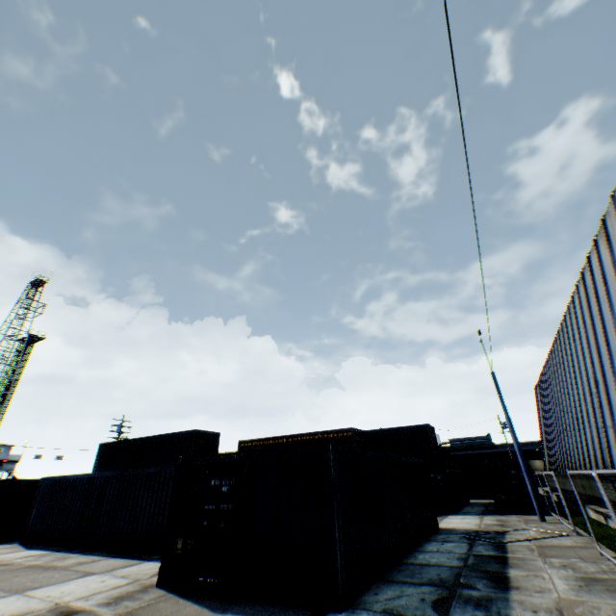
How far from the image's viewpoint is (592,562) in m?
8.36

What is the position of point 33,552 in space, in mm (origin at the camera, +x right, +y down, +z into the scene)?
(-11654, 10389, 13062)

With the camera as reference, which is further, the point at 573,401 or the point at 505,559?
the point at 573,401

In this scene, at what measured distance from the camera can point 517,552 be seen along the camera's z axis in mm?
9695

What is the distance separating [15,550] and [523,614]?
19.8 m

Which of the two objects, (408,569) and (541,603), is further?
(408,569)

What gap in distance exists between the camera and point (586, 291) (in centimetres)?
1577

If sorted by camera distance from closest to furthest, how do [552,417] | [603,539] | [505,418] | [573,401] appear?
[603,539], [505,418], [573,401], [552,417]

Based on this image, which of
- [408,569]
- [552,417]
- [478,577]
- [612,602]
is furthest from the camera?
[552,417]

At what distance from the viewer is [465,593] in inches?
259

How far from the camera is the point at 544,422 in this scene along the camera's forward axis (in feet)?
106

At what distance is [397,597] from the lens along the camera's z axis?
6.52 m

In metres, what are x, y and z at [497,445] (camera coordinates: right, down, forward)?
(35.65, 25.86, 58.06)

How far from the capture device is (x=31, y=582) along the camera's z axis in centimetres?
871

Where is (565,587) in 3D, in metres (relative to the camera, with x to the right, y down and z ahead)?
(5.56, 6.04, 6.65)

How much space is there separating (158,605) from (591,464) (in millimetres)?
21689

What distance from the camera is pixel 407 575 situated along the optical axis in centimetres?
796

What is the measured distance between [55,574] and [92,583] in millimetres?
2389

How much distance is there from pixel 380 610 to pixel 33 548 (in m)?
17.2

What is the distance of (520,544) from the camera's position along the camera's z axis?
35.6 feet

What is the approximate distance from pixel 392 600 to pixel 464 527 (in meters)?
11.0

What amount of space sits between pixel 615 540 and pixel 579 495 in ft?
42.9

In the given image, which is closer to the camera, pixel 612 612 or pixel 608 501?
pixel 612 612
